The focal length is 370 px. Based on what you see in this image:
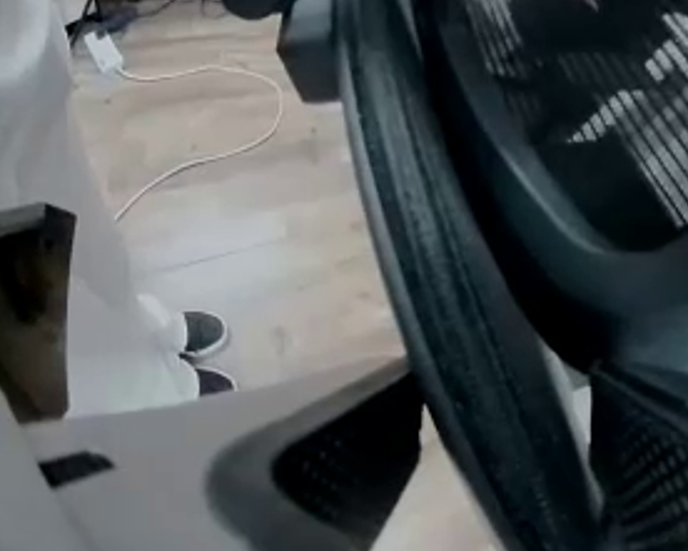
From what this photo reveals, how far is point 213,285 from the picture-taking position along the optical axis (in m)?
0.943

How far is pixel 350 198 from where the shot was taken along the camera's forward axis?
3.423 feet

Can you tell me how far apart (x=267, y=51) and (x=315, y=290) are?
78.8 centimetres

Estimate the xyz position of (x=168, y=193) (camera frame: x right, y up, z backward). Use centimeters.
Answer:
(-45.1, 18.4, -98.5)

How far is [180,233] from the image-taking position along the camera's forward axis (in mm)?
964

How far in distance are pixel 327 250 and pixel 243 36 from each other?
0.786 metres

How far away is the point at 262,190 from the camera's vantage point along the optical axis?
1.018m

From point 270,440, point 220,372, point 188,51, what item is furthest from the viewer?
point 188,51

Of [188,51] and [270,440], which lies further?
[188,51]

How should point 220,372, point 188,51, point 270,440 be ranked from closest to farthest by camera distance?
point 270,440, point 220,372, point 188,51

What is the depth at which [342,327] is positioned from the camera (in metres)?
0.950

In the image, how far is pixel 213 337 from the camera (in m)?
0.913

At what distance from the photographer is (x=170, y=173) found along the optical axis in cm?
99.8

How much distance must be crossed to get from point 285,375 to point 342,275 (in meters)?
0.266

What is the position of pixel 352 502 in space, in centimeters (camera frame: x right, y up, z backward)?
(-0.1, -5.1, -8.6)

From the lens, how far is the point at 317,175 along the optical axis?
3.442 ft

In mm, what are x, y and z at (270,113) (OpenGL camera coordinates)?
(-236, 452, -1084)

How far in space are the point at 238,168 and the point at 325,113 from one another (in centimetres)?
30.7

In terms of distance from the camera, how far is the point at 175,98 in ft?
3.464

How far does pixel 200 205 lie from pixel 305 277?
317mm

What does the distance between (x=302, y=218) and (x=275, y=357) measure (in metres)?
0.343

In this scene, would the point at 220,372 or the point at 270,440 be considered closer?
the point at 270,440
